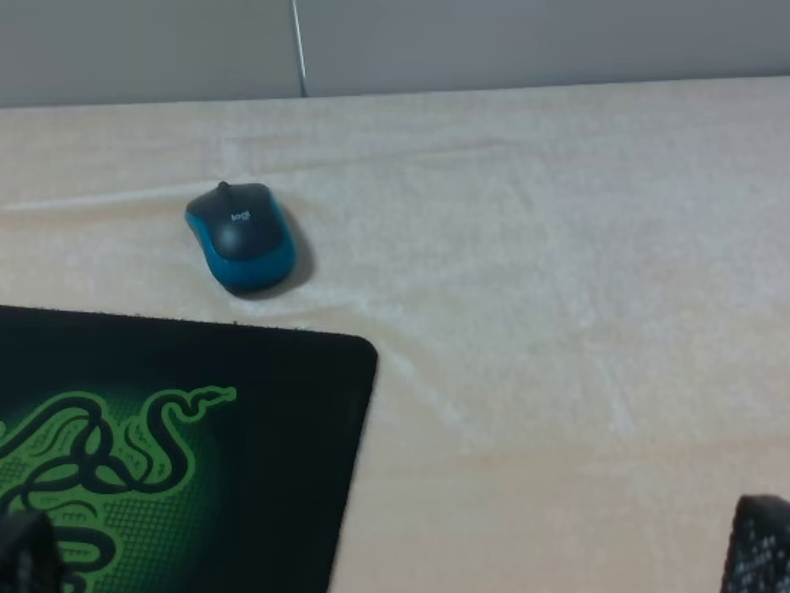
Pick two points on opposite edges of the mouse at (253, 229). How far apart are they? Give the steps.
Actual size ≈ 5.4 cm
Endpoints: (205, 253), (284, 215)
Size in the image = √((284 − 205)² + (253 − 215)²) = 88 px
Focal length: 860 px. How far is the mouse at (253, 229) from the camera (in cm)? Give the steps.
Distance from the camera = focal length × actual size ÷ size in the image = 860 × 5.4 ÷ 88 = 52.8 cm
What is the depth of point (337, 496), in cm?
42.7
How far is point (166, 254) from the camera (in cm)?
55.2
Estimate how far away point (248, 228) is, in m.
0.51
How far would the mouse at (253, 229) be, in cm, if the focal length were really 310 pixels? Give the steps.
Distance from the camera = focal length × actual size ÷ size in the image = 310 × 5.4 ÷ 88 = 19.0 cm
